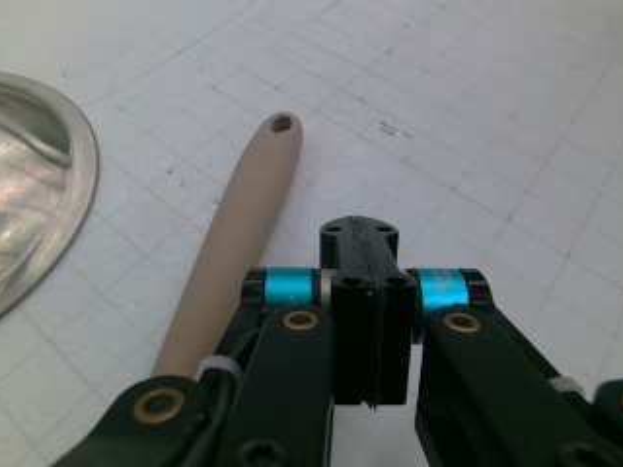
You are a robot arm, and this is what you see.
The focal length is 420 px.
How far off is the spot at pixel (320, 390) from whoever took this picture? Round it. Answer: 5 centimeters
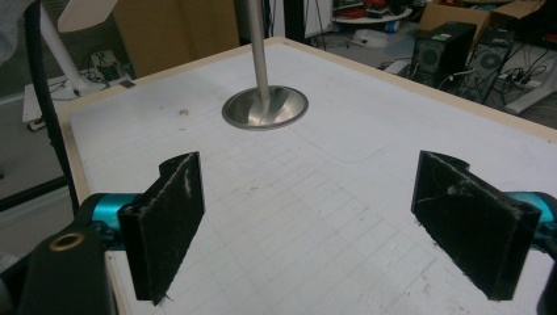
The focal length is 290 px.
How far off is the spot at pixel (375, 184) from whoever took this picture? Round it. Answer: 33 centimeters
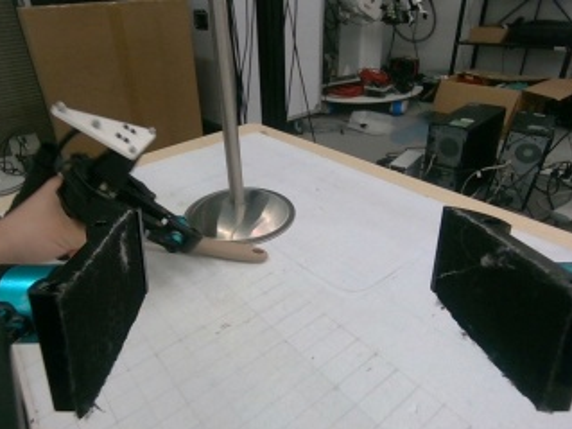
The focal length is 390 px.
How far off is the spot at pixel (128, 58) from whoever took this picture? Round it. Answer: 183 centimeters
